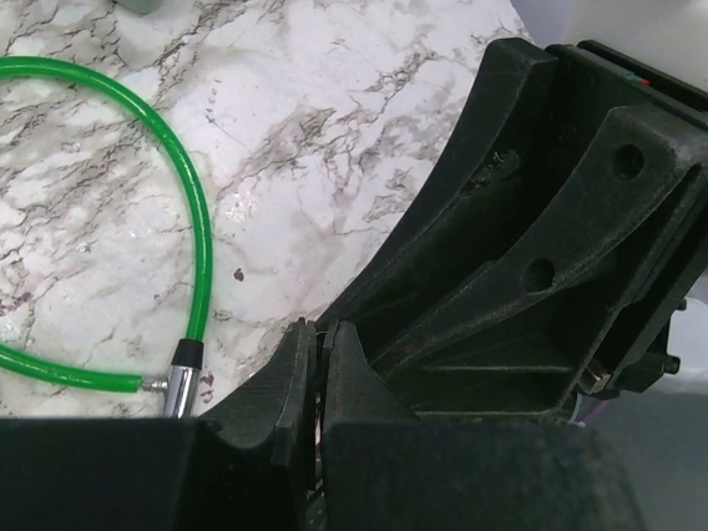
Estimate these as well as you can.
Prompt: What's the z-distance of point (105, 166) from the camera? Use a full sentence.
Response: Looking through the camera, point (105, 166) is about 33.3 centimeters away.

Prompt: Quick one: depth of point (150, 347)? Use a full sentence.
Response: In camera coordinates, point (150, 347) has a depth of 32.9 centimeters.

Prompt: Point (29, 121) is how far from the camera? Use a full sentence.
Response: The distance from the camera to point (29, 121) is 31.5 centimeters.

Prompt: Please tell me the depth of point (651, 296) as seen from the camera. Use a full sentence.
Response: In this image, the depth of point (651, 296) is roughly 13.9 centimeters.

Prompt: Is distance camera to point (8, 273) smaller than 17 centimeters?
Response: no

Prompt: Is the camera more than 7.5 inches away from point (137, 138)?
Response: yes

